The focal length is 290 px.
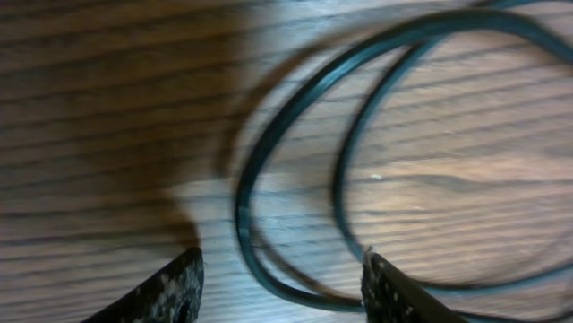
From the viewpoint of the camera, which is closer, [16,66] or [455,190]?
[16,66]

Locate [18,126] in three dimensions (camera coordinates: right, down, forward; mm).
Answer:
(-68, -9, 73)

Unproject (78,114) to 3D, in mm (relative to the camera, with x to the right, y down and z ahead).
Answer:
(-54, -12, 74)

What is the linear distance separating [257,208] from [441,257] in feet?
0.291

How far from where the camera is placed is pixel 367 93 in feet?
0.288

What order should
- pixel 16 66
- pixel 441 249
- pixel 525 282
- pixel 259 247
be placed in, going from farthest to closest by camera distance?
pixel 525 282
pixel 441 249
pixel 259 247
pixel 16 66

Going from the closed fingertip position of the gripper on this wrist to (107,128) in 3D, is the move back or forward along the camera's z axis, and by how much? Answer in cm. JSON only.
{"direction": "back", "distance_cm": 1.9}

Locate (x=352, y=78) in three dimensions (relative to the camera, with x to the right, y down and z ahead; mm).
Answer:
(19, -24, 85)

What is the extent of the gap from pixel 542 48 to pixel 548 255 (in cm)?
10.9

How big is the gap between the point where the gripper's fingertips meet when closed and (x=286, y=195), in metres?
0.023

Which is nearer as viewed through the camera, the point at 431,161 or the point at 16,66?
the point at 16,66

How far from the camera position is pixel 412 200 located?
110 mm

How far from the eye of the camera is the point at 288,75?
8.1cm

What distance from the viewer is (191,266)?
82 millimetres

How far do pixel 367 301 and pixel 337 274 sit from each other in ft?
0.095

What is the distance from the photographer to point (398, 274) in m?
0.075

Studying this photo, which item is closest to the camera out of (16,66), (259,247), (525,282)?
(16,66)

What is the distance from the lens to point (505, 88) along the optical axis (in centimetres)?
9.7

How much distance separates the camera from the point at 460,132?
0.101 metres

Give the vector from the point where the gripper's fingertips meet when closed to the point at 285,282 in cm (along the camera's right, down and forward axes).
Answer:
(0.0, 1.3, 1.9)

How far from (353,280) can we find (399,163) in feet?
0.178

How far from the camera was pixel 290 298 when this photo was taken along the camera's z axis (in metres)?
0.117

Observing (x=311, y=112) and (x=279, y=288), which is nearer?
(x=311, y=112)

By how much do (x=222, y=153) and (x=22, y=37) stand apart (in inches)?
2.06

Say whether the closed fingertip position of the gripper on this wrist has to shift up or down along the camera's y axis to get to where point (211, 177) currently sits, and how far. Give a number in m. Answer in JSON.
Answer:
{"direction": "up", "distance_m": 0.029}

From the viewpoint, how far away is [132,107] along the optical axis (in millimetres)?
76

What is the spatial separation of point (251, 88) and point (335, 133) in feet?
0.097
